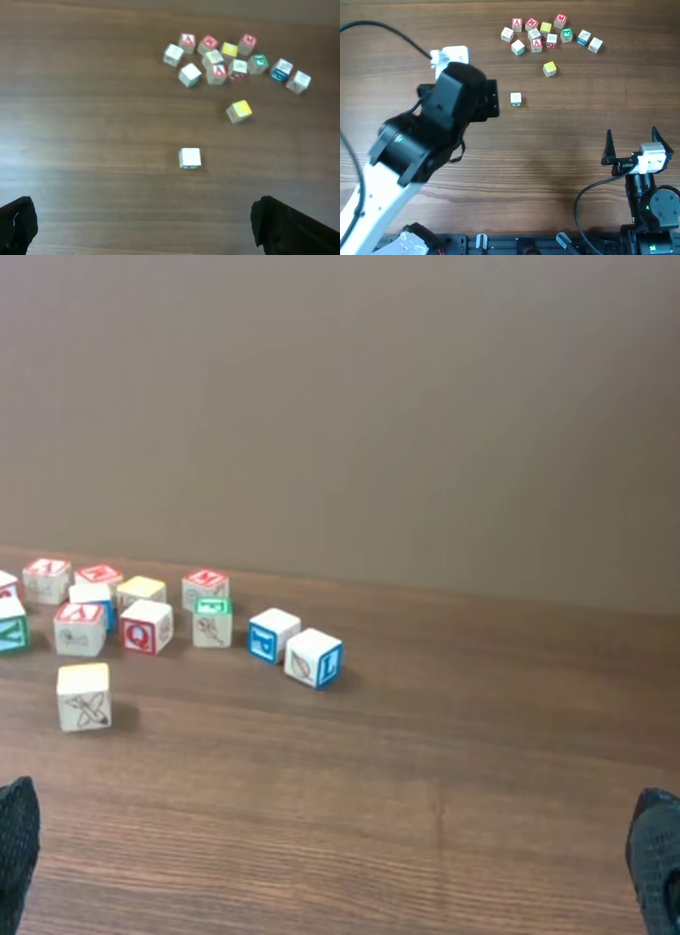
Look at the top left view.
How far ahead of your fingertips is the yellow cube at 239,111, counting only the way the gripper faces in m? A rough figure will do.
0.34 m.
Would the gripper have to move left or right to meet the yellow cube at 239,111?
Right.
